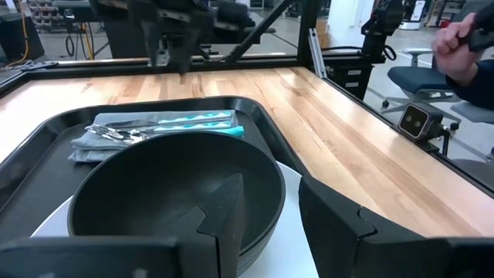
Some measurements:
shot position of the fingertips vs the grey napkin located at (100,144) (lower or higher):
lower
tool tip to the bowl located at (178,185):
17.9 cm
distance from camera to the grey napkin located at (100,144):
34.4 cm
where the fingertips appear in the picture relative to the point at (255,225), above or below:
above
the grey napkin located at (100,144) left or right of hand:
left
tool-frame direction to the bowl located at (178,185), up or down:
down
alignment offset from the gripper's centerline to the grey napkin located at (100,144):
left 21.7 cm, then down 6.6 cm
